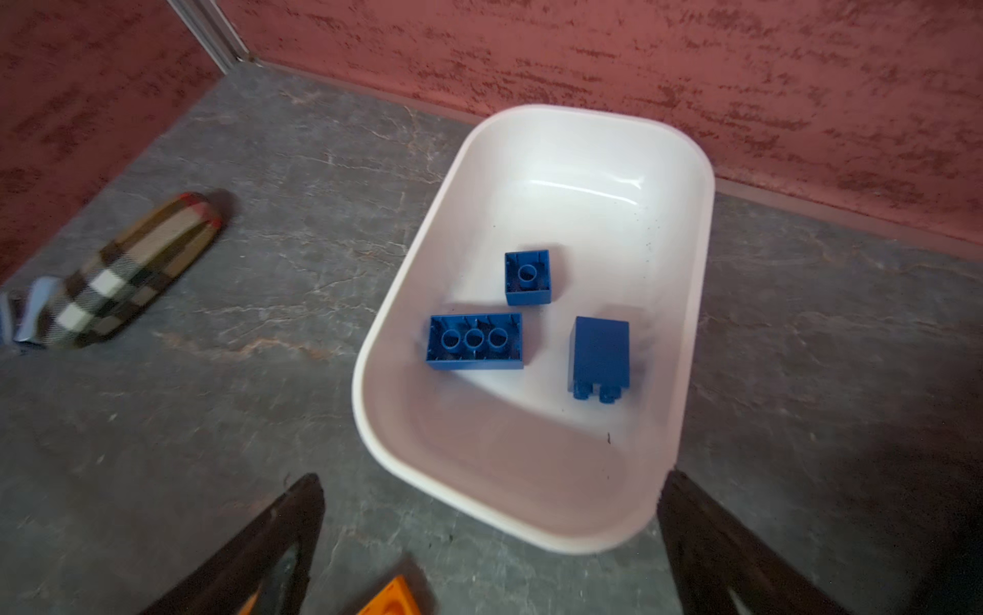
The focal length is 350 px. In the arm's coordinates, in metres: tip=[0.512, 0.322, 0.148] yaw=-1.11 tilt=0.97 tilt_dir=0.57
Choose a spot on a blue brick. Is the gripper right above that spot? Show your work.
Blue brick: pixel (472, 340)
Spot straight below the gripper: (508, 495)
Gap right in the image ~ -0.024 m
Gap up in the image ~ 0.088 m
Image right, in the arm's axes = (cos(yaw), sin(yaw)) = (cos(-1.11), sin(-1.11)) = (0.445, -0.896)
Image up, in the arm's axes = (-sin(yaw), cos(yaw)) = (0.896, 0.445)
Move = gap right * image right + gap up * image up = -0.024 * (0.445, -0.896) + 0.088 * (0.896, 0.445) = (0.068, 0.061) m
Target = tip + move = (0.512, 0.322) + (0.068, 0.061) = (0.580, 0.383) m
Distance to move = sqrt(0.068**2 + 0.061**2) = 0.091 m
Lined up (within 0.02 m)? 0.091 >= 0.02, so no
